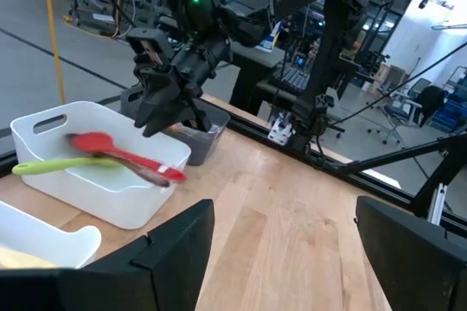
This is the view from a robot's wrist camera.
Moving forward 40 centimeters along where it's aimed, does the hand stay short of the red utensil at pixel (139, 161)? nope
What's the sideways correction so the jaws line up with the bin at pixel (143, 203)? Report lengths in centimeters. left 15.1 centimeters
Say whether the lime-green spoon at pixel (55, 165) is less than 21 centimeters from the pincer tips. nope
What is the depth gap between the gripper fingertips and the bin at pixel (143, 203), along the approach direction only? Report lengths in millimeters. roughly 206 millimeters
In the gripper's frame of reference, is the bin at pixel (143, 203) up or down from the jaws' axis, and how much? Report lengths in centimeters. down 11.4 centimeters
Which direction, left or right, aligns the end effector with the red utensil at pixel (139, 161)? left
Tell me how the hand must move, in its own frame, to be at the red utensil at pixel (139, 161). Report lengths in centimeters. left 15.9 centimeters / down 6.8 centimeters / forward 23.2 centimeters
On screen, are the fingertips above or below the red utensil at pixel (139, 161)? below
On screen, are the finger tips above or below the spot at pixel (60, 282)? above
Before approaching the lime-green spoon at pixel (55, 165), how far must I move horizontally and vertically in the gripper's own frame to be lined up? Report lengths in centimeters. left 24.0 centimeters / down 6.0 centimeters
